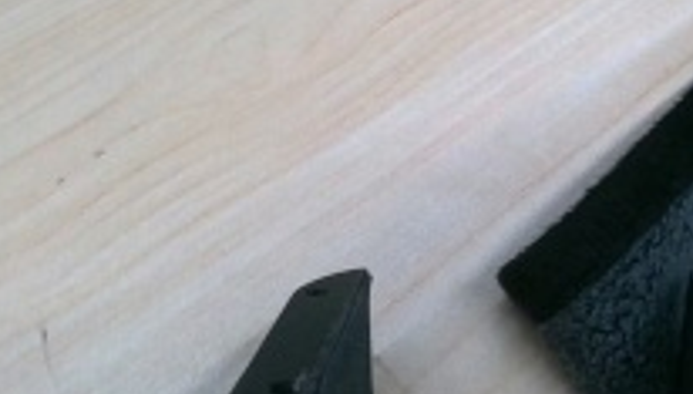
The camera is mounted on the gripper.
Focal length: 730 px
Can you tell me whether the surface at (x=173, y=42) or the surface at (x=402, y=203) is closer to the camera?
surface at (x=402, y=203)
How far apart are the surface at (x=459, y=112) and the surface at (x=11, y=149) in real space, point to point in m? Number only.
0.081
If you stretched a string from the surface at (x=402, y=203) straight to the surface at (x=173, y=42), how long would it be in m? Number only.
0.058
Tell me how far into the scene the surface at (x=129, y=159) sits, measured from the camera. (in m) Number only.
0.139
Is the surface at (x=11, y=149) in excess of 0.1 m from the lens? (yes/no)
Yes
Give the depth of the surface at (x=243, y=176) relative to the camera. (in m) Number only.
0.135
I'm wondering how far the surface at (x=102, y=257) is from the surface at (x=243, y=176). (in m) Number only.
0.027
